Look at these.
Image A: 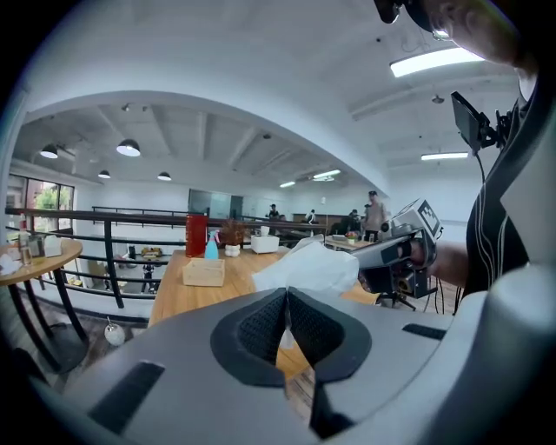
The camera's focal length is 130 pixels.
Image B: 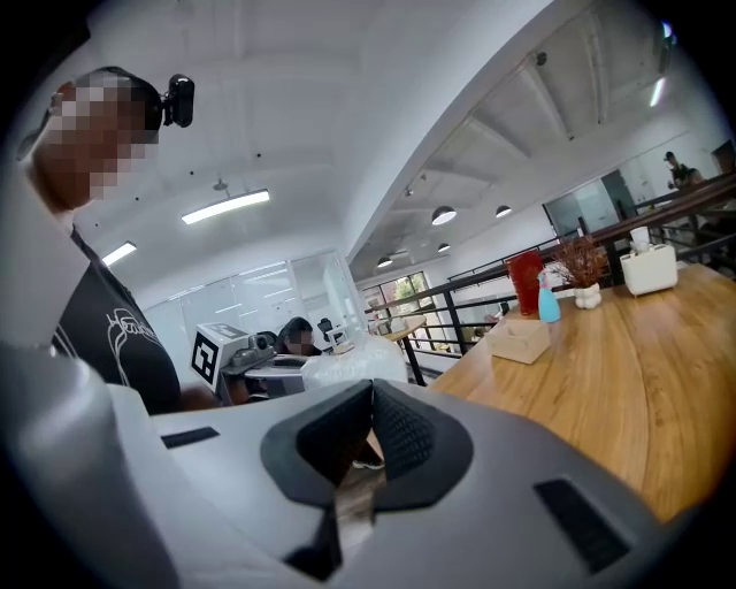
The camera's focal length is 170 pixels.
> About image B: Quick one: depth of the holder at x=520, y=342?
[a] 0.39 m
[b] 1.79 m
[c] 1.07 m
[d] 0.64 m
a
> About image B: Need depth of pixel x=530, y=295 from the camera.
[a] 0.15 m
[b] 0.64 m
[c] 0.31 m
b
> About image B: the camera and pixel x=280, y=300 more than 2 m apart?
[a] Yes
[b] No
a
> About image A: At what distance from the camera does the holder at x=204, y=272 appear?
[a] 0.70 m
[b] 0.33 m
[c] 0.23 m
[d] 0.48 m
d
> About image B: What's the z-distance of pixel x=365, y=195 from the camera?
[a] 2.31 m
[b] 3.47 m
a
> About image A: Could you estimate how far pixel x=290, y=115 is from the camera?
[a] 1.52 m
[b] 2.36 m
a
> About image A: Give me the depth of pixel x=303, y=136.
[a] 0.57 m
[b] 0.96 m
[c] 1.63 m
c
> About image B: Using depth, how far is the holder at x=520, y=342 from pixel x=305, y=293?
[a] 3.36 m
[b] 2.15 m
a
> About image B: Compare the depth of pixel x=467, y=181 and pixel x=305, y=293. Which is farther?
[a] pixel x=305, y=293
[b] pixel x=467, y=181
b
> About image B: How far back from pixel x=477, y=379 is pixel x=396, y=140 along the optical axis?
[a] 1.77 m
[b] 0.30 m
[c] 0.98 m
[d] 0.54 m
c
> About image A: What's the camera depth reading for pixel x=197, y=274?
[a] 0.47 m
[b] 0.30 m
a
